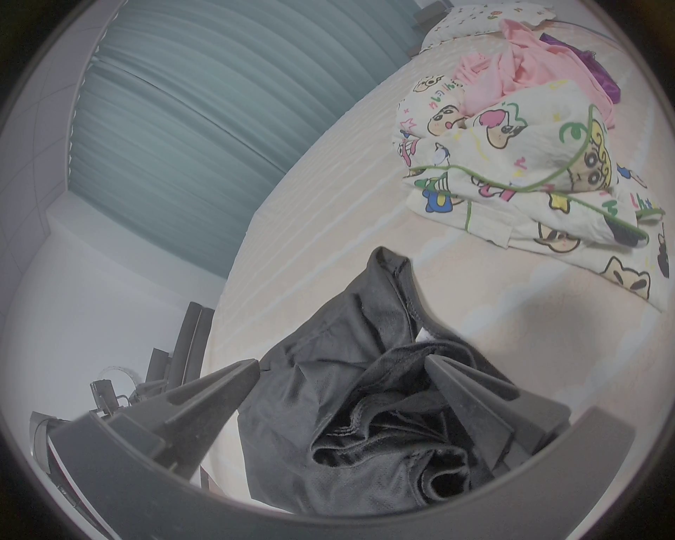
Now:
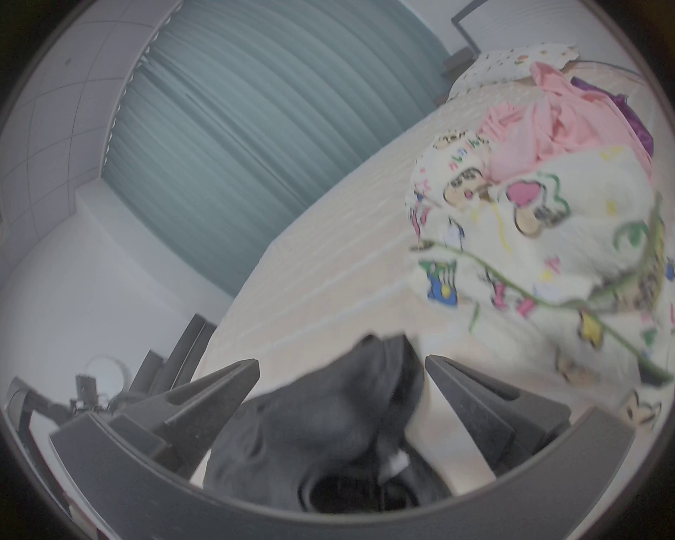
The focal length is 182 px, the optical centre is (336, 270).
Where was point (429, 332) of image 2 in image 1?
[430, 241]
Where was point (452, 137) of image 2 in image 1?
[430, 82]
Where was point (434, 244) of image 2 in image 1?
[424, 169]
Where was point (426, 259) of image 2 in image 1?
[421, 179]
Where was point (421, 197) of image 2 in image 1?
[407, 134]
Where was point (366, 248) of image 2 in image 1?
[359, 190]
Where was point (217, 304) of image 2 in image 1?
[210, 289]
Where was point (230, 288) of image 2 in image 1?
[220, 270]
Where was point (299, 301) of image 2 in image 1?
[302, 251]
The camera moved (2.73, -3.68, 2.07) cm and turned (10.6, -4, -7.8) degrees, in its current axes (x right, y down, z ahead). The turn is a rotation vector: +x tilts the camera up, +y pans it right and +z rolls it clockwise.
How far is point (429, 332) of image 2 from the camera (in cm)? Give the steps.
Same point in image 1: (430, 241)
Lens distortion: too large to triangulate
Depth by eye ≈ 13.3 cm
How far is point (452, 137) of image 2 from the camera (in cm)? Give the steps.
Same point in image 1: (430, 82)
Lens distortion: too large to triangulate
Depth by eye ≈ 15.2 cm
